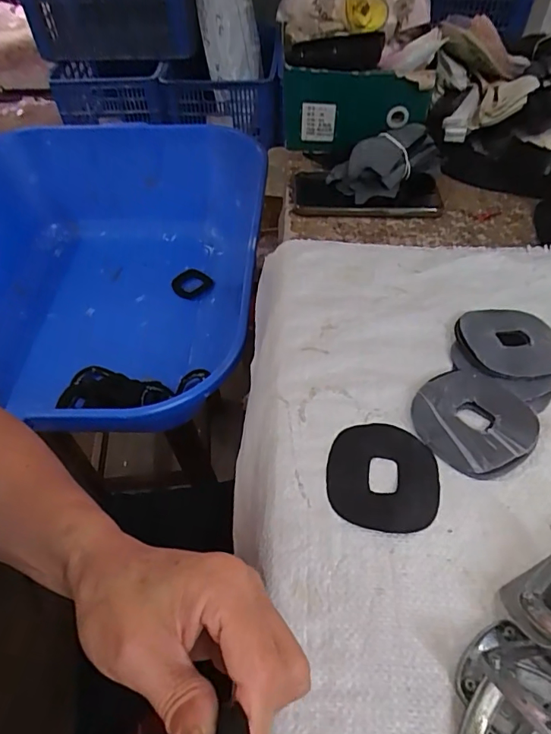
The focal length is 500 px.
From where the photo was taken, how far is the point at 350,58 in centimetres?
64.9

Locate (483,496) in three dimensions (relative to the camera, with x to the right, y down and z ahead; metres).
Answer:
(0.142, 0.089, 0.339)

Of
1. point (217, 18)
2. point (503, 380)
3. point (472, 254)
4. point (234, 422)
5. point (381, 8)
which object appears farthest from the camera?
point (217, 18)

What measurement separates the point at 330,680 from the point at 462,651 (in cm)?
7.6

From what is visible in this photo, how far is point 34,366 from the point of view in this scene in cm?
76.2

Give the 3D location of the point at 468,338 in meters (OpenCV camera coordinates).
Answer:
(0.161, -0.023, 0.416)

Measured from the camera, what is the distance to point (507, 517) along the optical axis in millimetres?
330

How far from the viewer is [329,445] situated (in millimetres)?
360

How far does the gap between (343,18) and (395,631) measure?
2.177 feet

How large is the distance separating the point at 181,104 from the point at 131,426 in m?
1.498

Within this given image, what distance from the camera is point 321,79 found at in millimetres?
585

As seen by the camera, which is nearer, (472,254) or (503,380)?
(503,380)

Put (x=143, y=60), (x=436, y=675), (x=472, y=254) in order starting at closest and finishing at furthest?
(x=436, y=675)
(x=472, y=254)
(x=143, y=60)

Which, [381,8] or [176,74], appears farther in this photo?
[176,74]

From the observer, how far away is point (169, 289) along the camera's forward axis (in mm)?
841

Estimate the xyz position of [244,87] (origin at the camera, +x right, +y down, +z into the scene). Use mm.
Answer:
(-106, -961, 1725)

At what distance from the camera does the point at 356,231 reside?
0.533 metres

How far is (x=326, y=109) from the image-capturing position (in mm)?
589

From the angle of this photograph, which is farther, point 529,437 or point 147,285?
point 147,285

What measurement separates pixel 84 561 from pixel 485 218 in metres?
0.531

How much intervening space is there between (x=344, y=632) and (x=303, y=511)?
0.076 metres

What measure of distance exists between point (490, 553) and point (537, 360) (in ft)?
0.567

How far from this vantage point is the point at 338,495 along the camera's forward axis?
337mm
